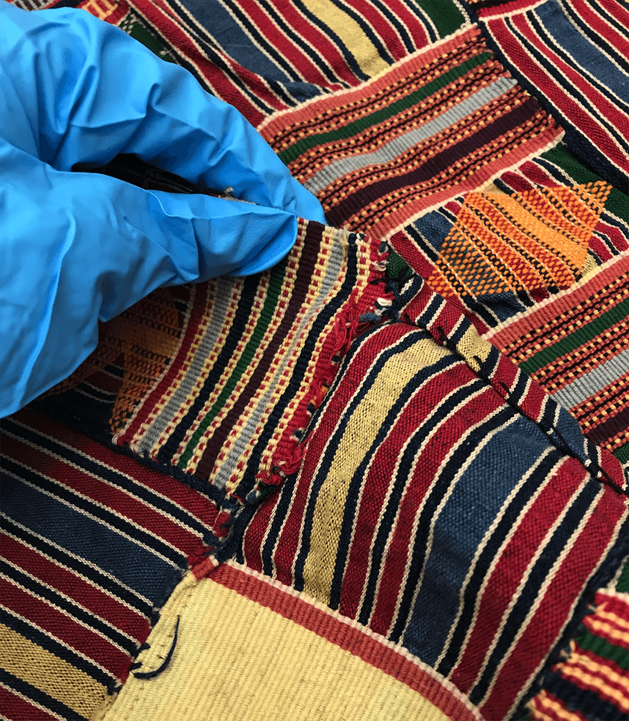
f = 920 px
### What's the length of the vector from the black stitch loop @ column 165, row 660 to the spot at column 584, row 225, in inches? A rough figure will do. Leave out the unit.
6

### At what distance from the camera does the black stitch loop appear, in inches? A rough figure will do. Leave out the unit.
9

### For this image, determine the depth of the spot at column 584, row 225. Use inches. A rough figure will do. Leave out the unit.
10

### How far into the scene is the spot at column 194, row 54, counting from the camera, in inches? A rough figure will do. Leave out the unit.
11

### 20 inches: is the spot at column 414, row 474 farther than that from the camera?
no

